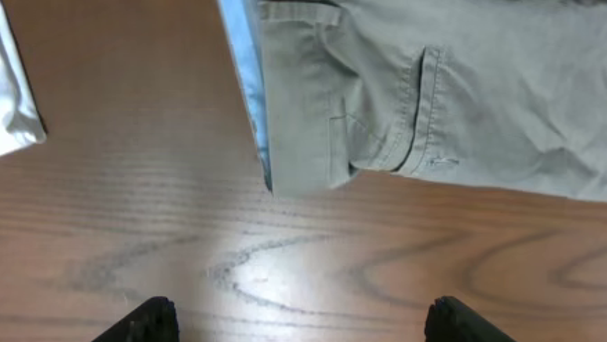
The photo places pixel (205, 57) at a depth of 30 cm.
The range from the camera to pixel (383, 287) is 38 cm.
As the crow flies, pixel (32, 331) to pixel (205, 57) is 25 cm.
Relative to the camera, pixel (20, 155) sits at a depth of 30 cm.
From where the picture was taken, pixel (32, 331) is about 34 cm away.
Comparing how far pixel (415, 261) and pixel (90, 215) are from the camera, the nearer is pixel (90, 215).
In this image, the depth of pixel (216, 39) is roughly 30 cm.
